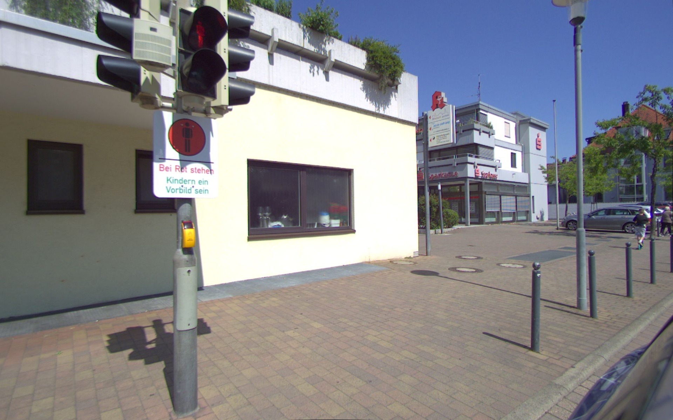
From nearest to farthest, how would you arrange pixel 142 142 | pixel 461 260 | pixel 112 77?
pixel 112 77
pixel 142 142
pixel 461 260

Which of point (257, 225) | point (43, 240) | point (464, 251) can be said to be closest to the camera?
point (43, 240)

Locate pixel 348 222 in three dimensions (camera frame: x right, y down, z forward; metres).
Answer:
(0.41, 0.39, 8.82)

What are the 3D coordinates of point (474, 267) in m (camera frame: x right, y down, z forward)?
(3.43, 1.43, 8.38)

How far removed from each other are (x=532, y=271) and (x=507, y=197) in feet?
76.7

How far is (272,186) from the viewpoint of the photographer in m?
7.35

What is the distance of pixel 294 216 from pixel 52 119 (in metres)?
4.51

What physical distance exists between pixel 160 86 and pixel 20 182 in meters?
3.84

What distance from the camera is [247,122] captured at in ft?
22.7

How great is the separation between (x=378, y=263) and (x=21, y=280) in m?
6.69

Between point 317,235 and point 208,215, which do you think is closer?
point 208,215

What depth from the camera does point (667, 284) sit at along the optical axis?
6753 mm

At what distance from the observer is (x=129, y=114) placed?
4914mm

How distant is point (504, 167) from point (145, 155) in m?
30.3

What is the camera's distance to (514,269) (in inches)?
321

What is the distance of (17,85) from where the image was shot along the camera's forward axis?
3.73 m

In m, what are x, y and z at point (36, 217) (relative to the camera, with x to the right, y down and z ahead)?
(-4.10, 0.15, 4.83)

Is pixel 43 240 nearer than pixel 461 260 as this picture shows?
Yes

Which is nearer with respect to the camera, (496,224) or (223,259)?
(223,259)

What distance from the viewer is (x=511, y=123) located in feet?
106

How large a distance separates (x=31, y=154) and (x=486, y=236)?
17.6m

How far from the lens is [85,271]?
518 centimetres

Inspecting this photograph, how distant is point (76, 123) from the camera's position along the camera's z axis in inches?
202
